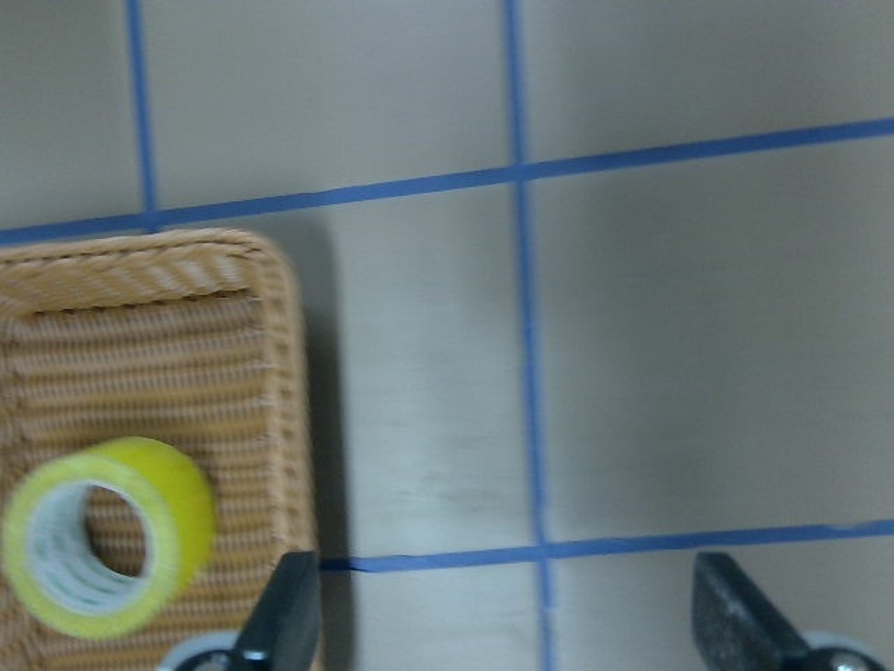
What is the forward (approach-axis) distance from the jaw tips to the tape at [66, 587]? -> Close to 223mm.
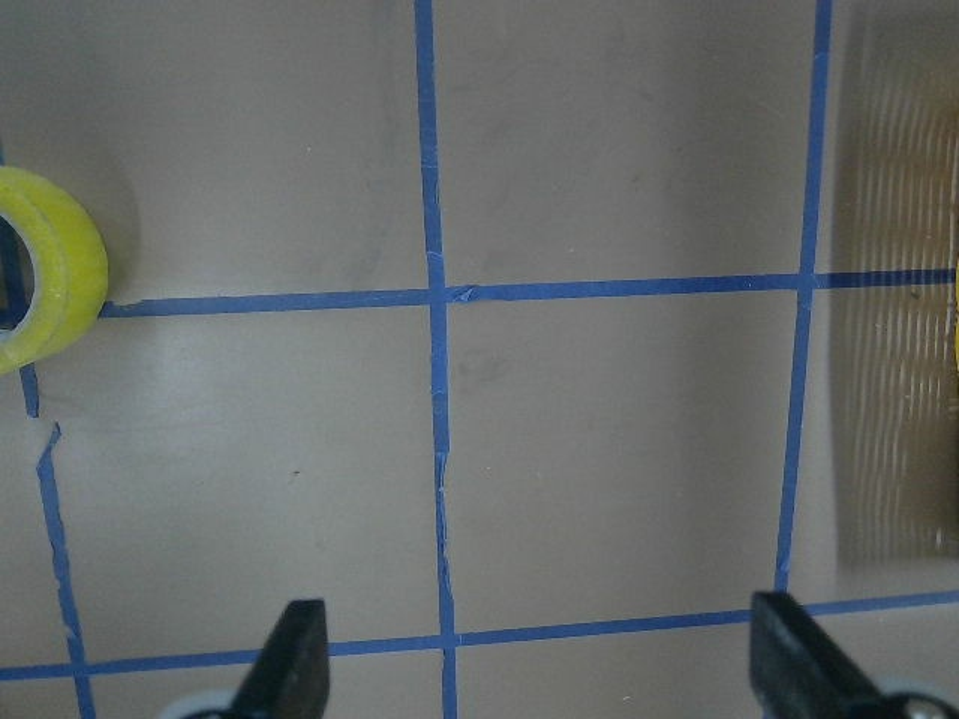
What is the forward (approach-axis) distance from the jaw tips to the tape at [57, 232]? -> Close to 211mm.
